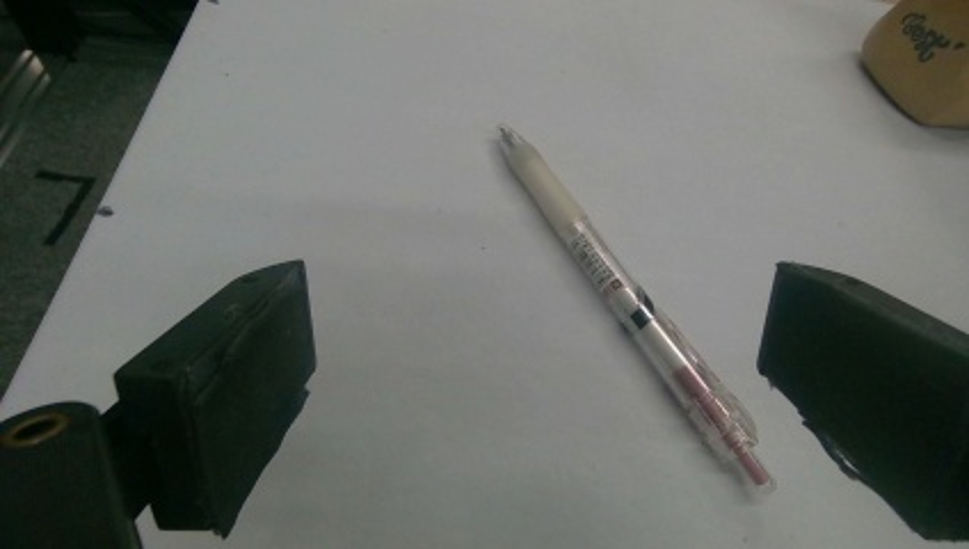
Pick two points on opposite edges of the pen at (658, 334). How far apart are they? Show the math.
Actual size ≈ 14.9 cm
Edges: (513, 130), (771, 491)
Size in the image = √((771 - 513)² + (491 - 130)²) = 444 px
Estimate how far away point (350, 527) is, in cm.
11.6
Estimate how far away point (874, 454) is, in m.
0.075
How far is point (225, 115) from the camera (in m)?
0.184
